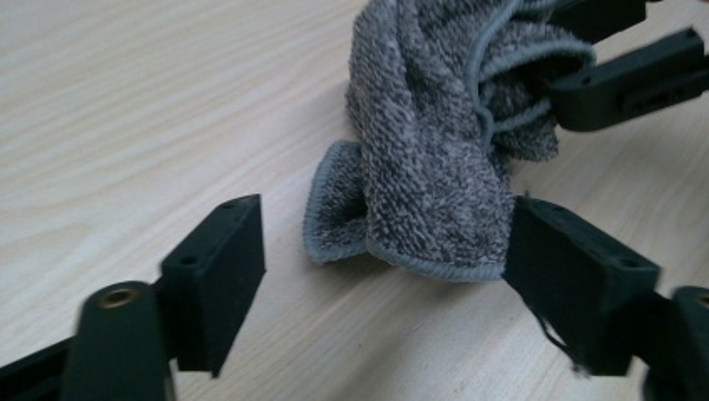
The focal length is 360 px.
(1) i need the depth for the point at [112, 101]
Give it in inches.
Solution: 7.1 in
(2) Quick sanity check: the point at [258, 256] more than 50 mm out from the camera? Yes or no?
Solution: yes
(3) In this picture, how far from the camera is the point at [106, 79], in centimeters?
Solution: 18.7 cm
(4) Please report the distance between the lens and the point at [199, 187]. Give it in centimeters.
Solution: 16.0 cm
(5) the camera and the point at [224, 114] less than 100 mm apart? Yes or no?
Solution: no
